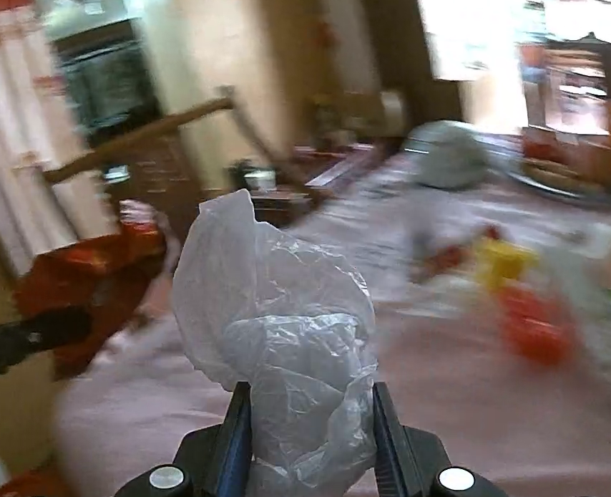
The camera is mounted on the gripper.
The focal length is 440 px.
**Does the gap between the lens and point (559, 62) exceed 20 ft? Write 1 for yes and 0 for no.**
0

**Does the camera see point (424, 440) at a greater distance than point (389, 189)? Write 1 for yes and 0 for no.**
0

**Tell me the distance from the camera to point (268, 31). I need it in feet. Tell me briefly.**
About 7.2 ft.

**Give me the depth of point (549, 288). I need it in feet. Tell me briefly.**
Approximately 1.1 ft.

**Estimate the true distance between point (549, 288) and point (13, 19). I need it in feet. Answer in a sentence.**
That's roughly 6.0 ft.

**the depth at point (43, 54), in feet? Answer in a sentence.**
It's 4.5 ft away.

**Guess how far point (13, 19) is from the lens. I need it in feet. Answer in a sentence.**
Point (13, 19) sits about 4.1 ft away.

